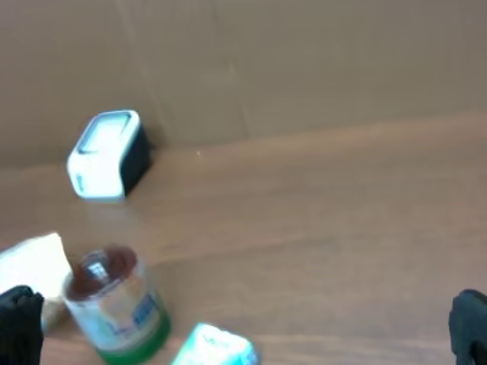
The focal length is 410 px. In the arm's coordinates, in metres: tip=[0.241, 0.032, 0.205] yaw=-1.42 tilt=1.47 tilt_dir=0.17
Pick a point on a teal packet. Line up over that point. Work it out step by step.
Teal packet: at (215, 361)
Spot straight below the gripper: below the image
Offset right in the image ≈ -0.073 m
Offset up in the image ≈ 0.121 m
Image right, in the arm's axes = (cos(yaw), sin(yaw)) = (cos(-1.42), sin(-1.42)) = (0.150, -0.989)
Image up, in the arm's axes = (-sin(yaw), cos(yaw)) = (0.989, 0.150)
Move = offset right × image right + offset up × image up = -0.073 × (0.150, -0.989) + 0.121 × (0.989, 0.150) = (0.109, 0.090) m
Target = tip + move = (0.241, 0.032) + (0.109, 0.090) = (0.350, 0.122) m
Distance to move = √(0.109² + 0.090²) = 0.141 m
Lined up before the move (within 0.02 m)? 0.141 ≥ 0.02, so no
